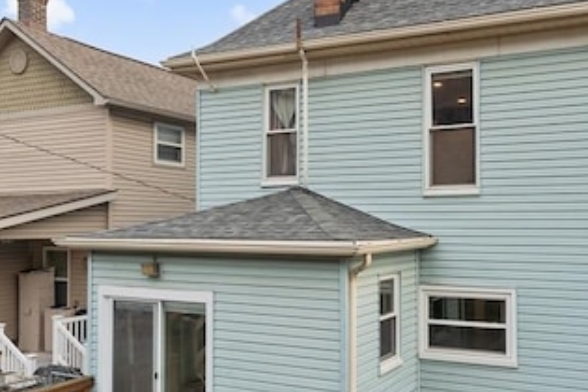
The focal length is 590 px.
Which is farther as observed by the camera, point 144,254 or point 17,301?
point 17,301

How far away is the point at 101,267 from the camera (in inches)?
309

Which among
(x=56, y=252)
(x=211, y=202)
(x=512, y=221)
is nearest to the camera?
(x=512, y=221)

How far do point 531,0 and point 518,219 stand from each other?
273 cm

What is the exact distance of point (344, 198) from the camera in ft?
28.2

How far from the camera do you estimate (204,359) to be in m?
7.10

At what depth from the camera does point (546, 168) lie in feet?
23.1

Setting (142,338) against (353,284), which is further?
(142,338)

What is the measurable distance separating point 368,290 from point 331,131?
294 cm

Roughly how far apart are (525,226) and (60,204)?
947cm

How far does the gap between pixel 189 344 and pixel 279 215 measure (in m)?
1.88

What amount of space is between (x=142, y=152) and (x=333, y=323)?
9.71m

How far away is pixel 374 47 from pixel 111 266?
4.53m

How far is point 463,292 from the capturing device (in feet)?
24.6

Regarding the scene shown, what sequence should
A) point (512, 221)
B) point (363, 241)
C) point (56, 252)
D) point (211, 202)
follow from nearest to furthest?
point (363, 241)
point (512, 221)
point (211, 202)
point (56, 252)

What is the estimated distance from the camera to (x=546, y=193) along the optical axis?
277 inches

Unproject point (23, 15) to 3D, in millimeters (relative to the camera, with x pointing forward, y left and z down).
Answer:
(16552, 6967, -4694)

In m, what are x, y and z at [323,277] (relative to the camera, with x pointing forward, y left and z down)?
(6.27, -0.34, 0.87)

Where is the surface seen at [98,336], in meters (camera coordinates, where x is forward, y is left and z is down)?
(7.80, 2.44, 1.80)

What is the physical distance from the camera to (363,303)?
6.40 meters

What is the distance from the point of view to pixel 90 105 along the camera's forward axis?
13985 mm

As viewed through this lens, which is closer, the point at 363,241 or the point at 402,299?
the point at 363,241

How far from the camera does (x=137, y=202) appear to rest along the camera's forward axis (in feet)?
47.2
